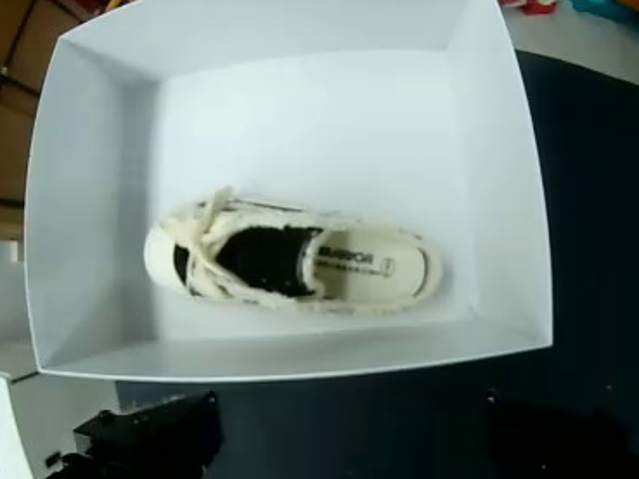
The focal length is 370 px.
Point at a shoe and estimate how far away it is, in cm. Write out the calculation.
Position in the image: (225, 248)
Endpoints: (284, 309), (302, 210)
Size in the image = √((302 - 284)² + (309 - 210)²) = 101 px
Real size ≈ 7.2 cm
Distance from the camera = focal length · real size / size in the image = 370 · 7.2 / 101 = 26.4 cm
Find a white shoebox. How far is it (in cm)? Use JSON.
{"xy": [352, 87], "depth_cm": 34.0}
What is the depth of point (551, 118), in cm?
34.6
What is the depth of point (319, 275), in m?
0.32
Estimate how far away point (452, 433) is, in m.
0.34
